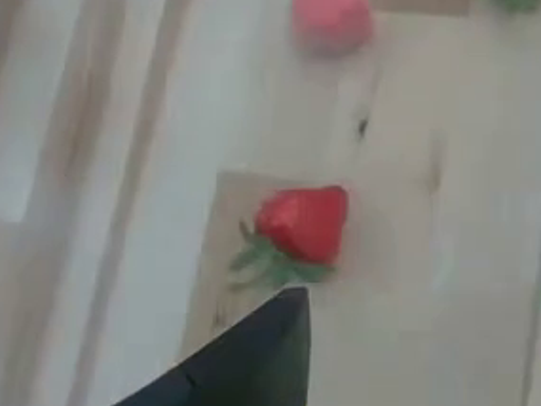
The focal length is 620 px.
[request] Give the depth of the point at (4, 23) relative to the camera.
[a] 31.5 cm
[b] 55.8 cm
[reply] a
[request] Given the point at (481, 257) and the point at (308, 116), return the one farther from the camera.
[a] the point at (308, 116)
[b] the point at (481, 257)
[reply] a
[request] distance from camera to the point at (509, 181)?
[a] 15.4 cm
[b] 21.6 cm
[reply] b
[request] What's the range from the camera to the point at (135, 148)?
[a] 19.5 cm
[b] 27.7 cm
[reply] b
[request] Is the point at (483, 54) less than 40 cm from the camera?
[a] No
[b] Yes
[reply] b
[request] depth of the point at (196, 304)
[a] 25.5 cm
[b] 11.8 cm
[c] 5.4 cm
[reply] a
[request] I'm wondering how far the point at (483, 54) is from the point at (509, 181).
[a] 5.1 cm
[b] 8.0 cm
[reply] a
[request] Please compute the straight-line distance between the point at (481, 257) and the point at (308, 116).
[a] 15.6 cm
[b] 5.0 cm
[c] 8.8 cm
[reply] c
